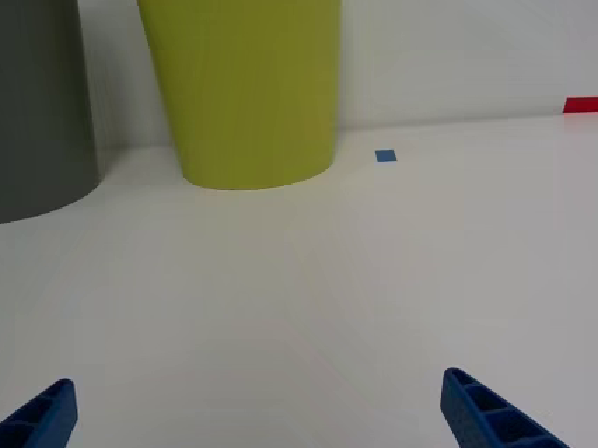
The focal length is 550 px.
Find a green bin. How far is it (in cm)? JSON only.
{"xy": [241, 49], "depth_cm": 44.5}
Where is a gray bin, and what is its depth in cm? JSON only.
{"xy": [3, 83], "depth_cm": 44.6}
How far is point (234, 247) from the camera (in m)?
0.40
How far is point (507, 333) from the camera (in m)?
0.28
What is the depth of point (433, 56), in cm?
61.0
